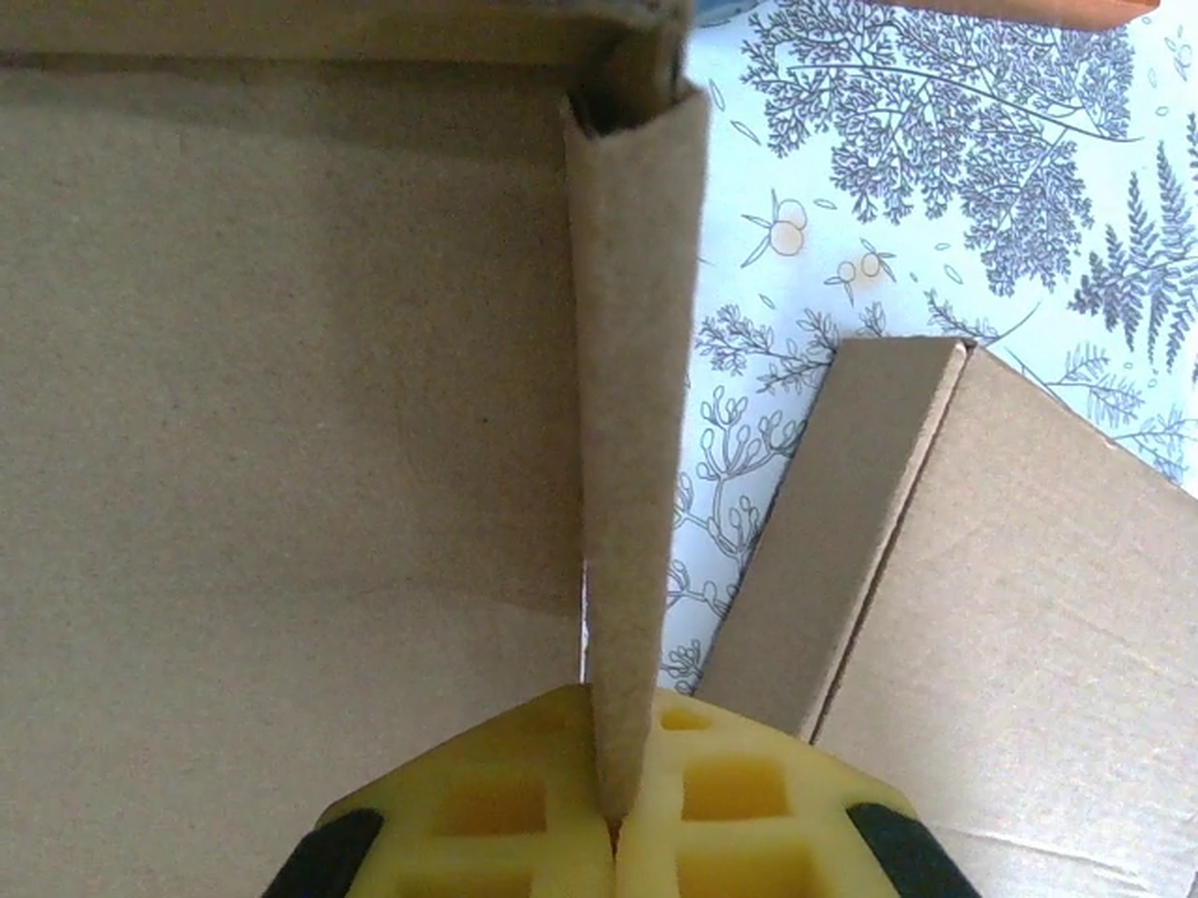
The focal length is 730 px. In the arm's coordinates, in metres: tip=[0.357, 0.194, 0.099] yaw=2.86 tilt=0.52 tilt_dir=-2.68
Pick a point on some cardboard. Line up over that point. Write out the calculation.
Cardboard: pixel (966, 607)
Where the gripper would land: (515, 621)
Error right in the picture ≈ 0.117 m
Error up in the picture ≈ -0.014 m
Picture right, in the arm's axes = (cos(yaw), sin(yaw)) = (cos(2.86), sin(2.86)) = (-0.961, 0.278)
Picture up, in the arm's axes = (-sin(yaw), cos(yaw)) = (-0.278, -0.961)
Move = error right × picture right + error up × picture up = 0.117 × (-0.961, 0.278) + (-0.014) × (-0.278, -0.961) = (-0.109, 0.046) m
Goal = tip + move = (0.357, 0.194) + (-0.109, 0.046) = (0.248, 0.240) m
Distance to move = √((-0.109)² + 0.046²) = 0.118 m
Lined up before moving (within 0.02 m)? 0.118 ≥ 0.02, so no
